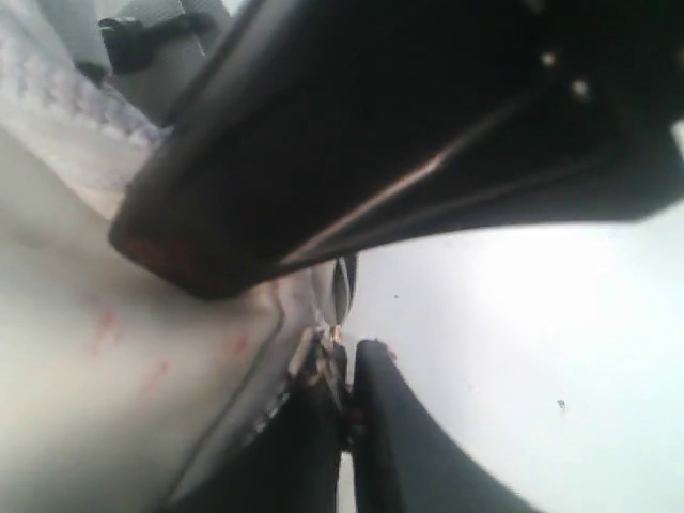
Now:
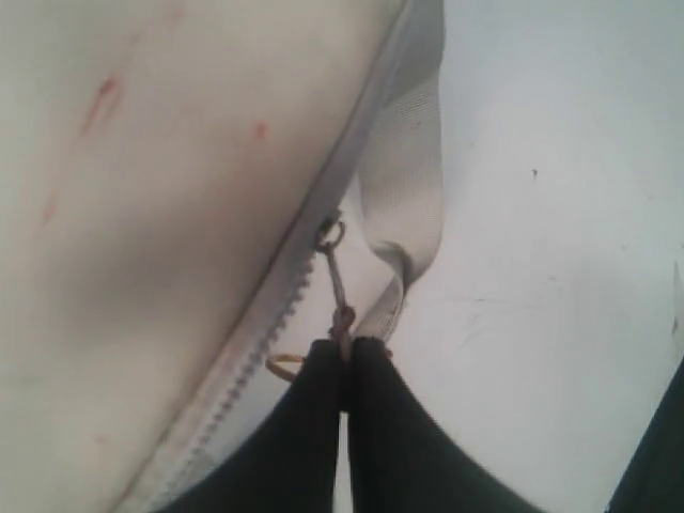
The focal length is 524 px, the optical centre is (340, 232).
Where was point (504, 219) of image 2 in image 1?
[527, 492]
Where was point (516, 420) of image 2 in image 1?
out of view
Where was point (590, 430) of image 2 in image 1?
out of view
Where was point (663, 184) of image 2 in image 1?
out of view
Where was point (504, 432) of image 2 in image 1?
out of view
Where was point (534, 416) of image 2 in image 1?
out of view
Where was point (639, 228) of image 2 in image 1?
out of view
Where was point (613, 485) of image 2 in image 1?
out of view
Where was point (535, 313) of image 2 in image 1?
out of view
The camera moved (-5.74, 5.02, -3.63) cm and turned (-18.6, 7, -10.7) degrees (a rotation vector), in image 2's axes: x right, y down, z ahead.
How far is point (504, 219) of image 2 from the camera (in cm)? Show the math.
Match in image 1: (527, 492)
Lens distortion: small
Without the rotation = (527, 492) rotated by (18.6, -7, 10.7) degrees = (413, 320)
Shift in y = 320 − 219 = 101 px
Pixels from centre = 320 − 232 = 88 px
Depth = (focal length × move down − pixels from centre × move ahead) / shift = (524 × 5.02 − 88 × (-3.63)) / 101 = (2630.48 − (-319.44)) / 101 = 2949.92 / 101 = 29.2 cm
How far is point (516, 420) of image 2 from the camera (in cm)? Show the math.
Match in image 1: out of view, so can't triangulate
Depth by eye ≈ 30.1 cm
